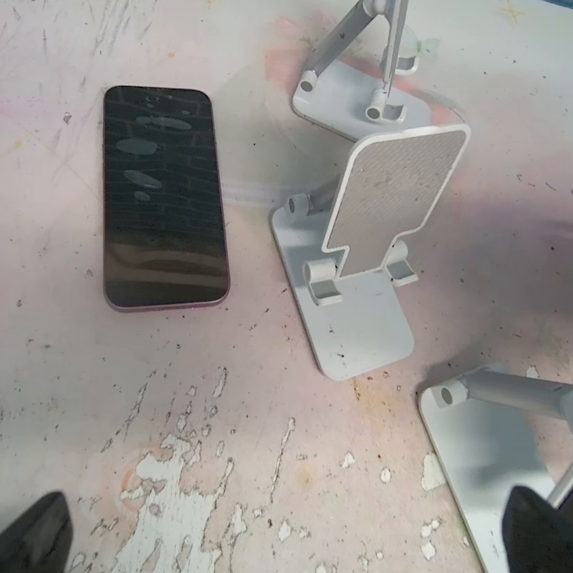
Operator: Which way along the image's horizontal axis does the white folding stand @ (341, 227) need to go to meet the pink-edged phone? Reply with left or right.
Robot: left
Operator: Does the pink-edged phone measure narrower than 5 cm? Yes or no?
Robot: no
